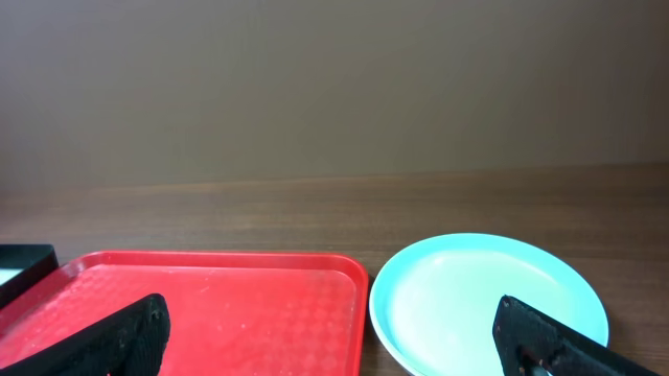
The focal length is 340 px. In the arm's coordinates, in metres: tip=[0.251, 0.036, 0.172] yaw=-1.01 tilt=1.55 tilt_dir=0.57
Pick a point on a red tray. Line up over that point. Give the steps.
Red tray: pixel (266, 308)
Spot straight below the gripper: below the picture
Gap right in the picture ~ -0.091 m
Gap up in the picture ~ 0.190 m
Picture right, in the arm's axes = (cos(yaw), sin(yaw)) = (cos(-1.01), sin(-1.01)) = (0.532, -0.847)
Picture up, in the arm's axes = (-sin(yaw), cos(yaw)) = (0.847, 0.532)
Move = gap right * picture right + gap up * picture up = -0.091 * (0.532, -0.847) + 0.190 * (0.847, 0.532) = (0.113, 0.178) m
Target = tip + move = (0.251, 0.036) + (0.113, 0.178) = (0.364, 0.214) m
Length of the move = sqrt(0.113**2 + 0.178**2) = 0.211 m
Lined up before the move (within 0.02 m)? 0.211 >= 0.02, so no
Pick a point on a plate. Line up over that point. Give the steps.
Plate: pixel (442, 282)
Spot straight below the gripper: below the picture
Gap right in the picture ~ 0.093 m
Gap up in the picture ~ 0.203 m
Picture right, in the arm's axes = (cos(yaw), sin(yaw)) = (cos(-1.01), sin(-1.01)) = (0.532, -0.847)
Picture up, in the arm's axes = (-sin(yaw), cos(yaw)) = (0.847, 0.532)
Move = gap right * picture right + gap up * picture up = 0.093 * (0.532, -0.847) + 0.203 * (0.847, 0.532) = (0.221, 0.029) m
Target = tip + move = (0.251, 0.036) + (0.221, 0.029) = (0.472, 0.065) m
Length of the move = sqrt(0.221**2 + 0.029**2) = 0.223 m
Lined up before the move (within 0.02 m)? 0.223 >= 0.02, so no
